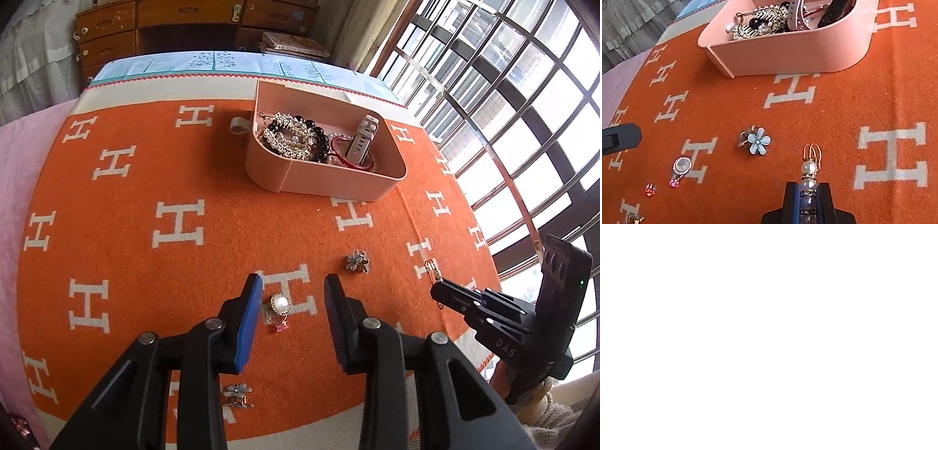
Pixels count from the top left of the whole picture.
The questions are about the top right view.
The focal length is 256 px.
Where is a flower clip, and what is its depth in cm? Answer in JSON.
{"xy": [758, 140], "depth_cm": 19.3}
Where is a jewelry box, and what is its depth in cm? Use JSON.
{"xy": [794, 55], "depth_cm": 21.1}
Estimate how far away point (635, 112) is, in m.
0.338
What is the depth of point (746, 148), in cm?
20.6
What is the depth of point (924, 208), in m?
0.131
